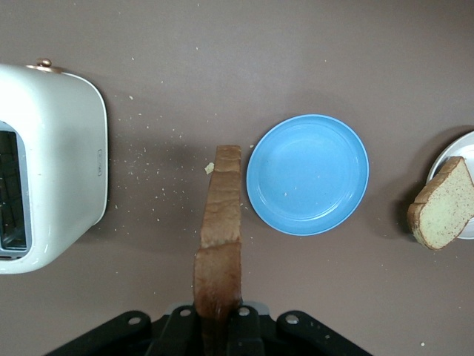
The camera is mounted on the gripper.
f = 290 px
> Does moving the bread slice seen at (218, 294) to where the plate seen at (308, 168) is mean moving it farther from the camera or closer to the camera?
farther
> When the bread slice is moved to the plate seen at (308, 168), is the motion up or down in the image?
up
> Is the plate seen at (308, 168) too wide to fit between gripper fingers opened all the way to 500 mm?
no
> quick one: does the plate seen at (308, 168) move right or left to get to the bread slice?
left
